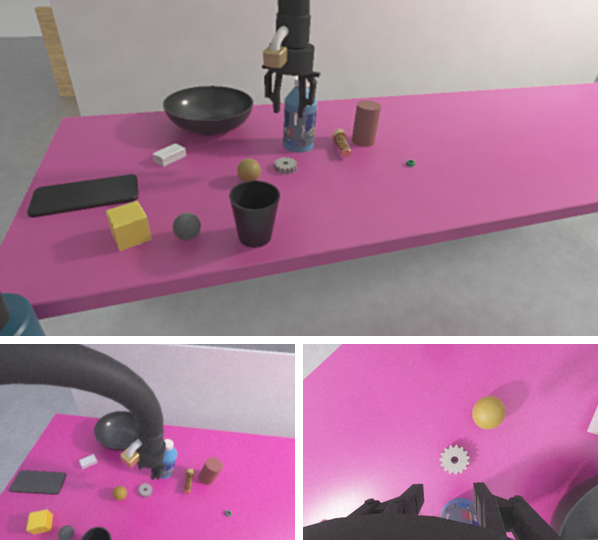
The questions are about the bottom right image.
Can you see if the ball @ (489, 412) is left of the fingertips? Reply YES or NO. NO
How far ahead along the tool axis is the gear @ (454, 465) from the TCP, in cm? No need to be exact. 10 cm
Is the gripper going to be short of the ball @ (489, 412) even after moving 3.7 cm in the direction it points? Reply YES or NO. YES
